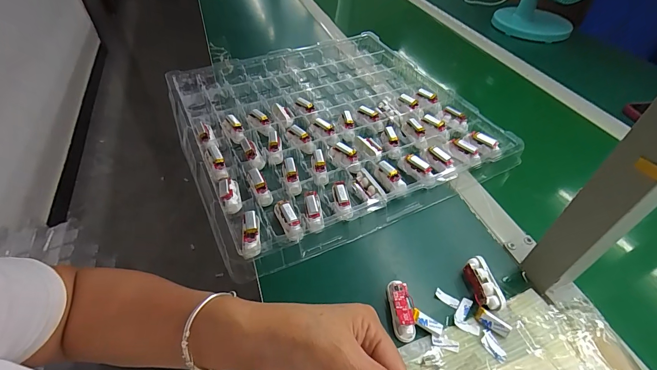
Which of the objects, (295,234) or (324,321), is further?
(295,234)

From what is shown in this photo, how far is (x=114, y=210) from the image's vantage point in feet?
4.905

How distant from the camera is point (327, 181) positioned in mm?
475

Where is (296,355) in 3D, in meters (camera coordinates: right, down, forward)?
(-0.022, 0.114, 0.219)

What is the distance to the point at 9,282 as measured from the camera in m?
0.237

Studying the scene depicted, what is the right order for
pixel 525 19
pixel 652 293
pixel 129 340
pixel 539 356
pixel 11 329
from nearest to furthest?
pixel 11 329, pixel 129 340, pixel 539 356, pixel 652 293, pixel 525 19

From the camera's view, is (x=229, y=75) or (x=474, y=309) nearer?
(x=474, y=309)

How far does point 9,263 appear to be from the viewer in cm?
26.1

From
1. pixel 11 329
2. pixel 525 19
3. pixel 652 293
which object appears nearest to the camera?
pixel 11 329

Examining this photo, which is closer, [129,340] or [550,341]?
[129,340]

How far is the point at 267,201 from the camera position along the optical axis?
443 millimetres

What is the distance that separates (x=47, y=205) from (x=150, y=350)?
144.1 cm

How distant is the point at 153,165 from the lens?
1.664 m

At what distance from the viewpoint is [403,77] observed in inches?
27.33

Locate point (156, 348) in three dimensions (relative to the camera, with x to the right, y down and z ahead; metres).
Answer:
(-0.143, 0.136, 0.272)

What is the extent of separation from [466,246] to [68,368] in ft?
1.632

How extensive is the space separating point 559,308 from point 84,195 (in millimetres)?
1742

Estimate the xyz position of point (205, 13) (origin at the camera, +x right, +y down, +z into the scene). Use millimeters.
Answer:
(-422, -590, 1124)

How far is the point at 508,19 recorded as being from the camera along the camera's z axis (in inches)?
36.11

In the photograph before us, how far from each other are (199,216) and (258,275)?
4.267 ft

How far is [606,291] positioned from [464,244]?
44.7cm

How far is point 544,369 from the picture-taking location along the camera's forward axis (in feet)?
1.030

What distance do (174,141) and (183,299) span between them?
1.588 meters
